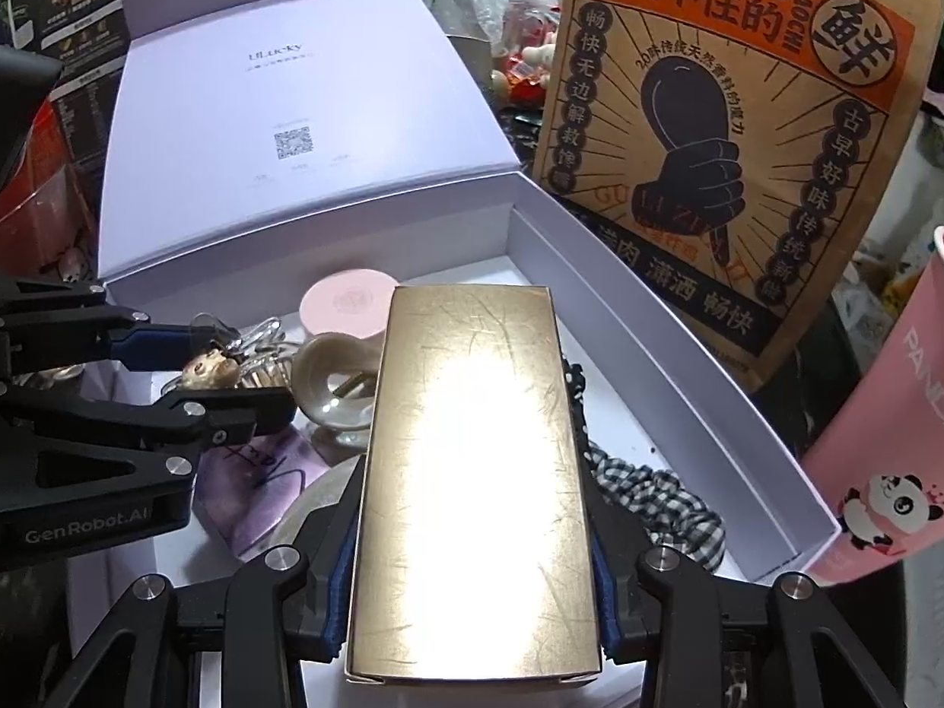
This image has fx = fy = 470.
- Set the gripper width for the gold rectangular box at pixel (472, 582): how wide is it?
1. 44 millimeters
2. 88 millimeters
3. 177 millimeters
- 1
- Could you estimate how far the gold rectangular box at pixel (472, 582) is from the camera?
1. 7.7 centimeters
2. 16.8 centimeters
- 1
